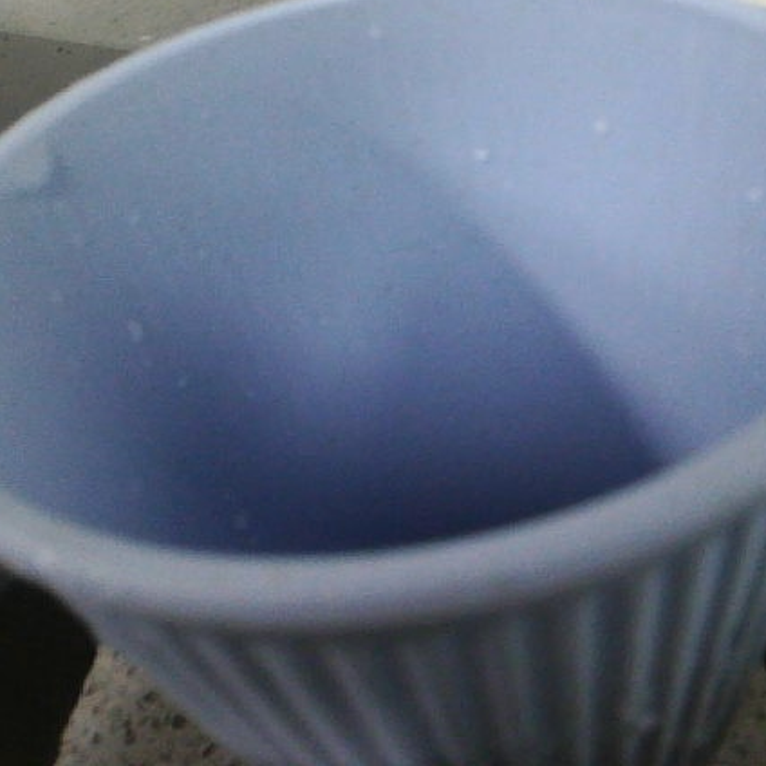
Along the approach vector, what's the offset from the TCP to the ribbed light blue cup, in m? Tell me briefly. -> About 0.016 meters.
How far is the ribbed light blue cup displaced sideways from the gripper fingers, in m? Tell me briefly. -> Roughly 0.005 meters left for the ribbed light blue cup.
